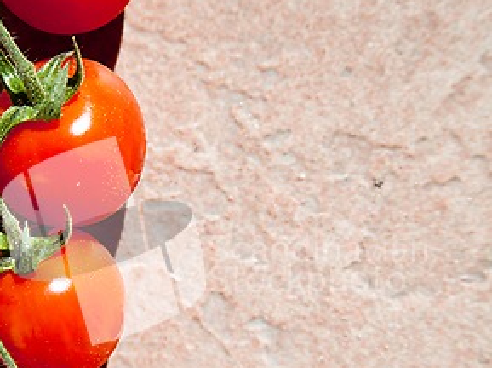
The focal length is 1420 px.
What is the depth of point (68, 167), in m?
0.233
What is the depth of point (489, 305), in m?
0.264
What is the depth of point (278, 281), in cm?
26.7
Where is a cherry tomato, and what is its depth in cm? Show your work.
Position in the image: (74, 154)
Edges: (9, 207), (137, 103)
Span in the image = sqrt((137 - 9)**2 + (207 - 103)**2) = 165 px
Real span ~ 2.7 cm
Distance = focal length * real span / span in the image = 1420 * 2.7 / 165 = 23.2 cm
